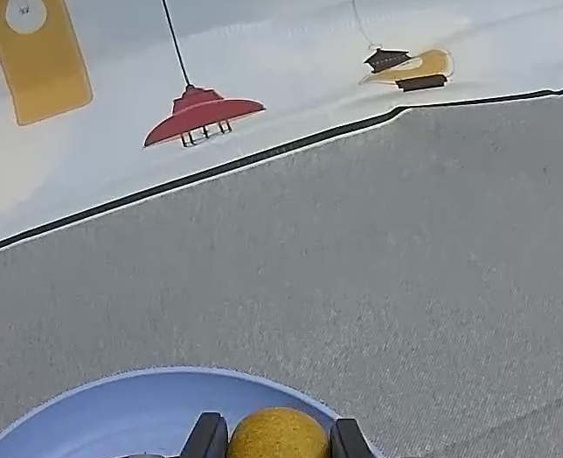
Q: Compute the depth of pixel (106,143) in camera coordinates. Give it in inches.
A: Around 16.8 in.
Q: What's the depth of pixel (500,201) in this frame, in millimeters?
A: It's 337 mm away.
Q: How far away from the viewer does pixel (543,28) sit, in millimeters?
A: About 461 mm.
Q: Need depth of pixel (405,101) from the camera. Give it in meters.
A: I'd estimate 0.400 m.
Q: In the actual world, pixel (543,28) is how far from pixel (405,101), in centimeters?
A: Looks like 15.8 cm.
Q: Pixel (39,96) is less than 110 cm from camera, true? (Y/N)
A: Y
